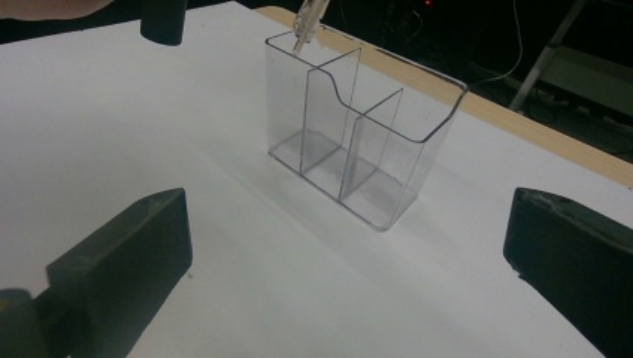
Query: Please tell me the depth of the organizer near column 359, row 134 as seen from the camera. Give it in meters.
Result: About 0.203 meters.
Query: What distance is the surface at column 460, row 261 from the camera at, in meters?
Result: About 0.230 meters.
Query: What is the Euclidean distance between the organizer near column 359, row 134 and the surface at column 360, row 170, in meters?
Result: About 0.028 meters.
